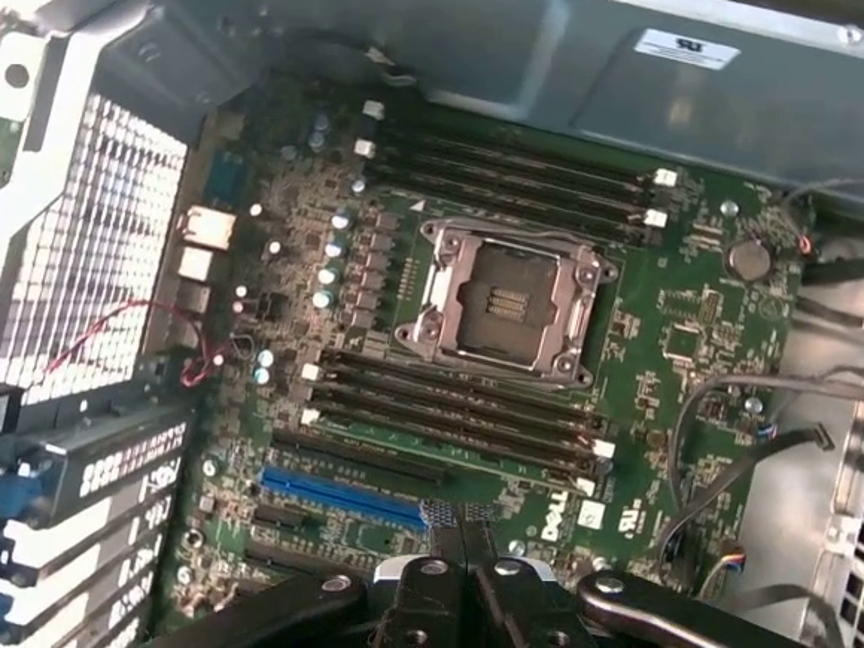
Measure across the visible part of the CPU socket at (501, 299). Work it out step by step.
True span ≈ 8.5 cm
Opposite edges: (427, 281), (587, 321)
Span in the image = √((587 - 427)² + (321 - 281)²) = 165 px
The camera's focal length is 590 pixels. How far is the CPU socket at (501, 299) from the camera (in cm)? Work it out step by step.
Distance = focal length × true span / span in the image = 590 × 8.5 / 165 = 30.4 cm
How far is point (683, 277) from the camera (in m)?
0.303
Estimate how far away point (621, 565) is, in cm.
30.2
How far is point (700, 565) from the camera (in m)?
0.297
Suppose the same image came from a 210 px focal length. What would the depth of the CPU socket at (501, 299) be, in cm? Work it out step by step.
Distance = focal length × true span / span in the image = 210 × 8.5 / 165 = 10.8 cm
